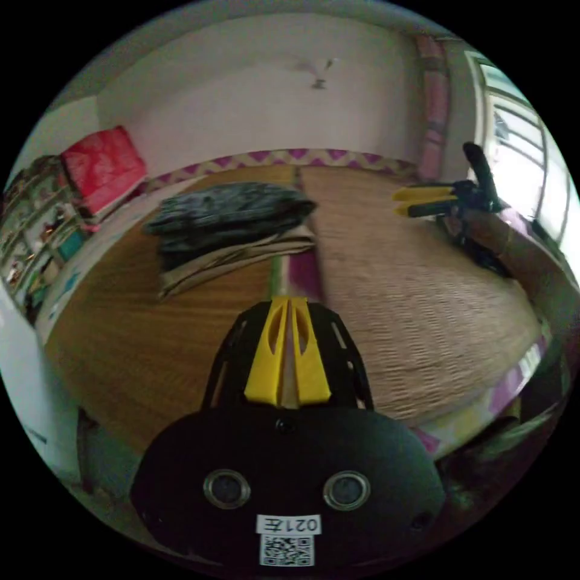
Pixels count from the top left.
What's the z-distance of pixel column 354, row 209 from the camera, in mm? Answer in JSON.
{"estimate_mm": 626}
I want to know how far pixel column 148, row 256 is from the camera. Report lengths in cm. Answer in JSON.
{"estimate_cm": 44.8}
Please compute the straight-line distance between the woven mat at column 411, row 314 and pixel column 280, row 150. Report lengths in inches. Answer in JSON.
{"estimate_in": 67.3}
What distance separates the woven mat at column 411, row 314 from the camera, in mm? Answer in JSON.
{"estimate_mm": 302}
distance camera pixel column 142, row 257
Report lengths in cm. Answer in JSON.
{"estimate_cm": 44.9}
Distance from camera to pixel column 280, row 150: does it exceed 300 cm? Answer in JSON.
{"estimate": false}
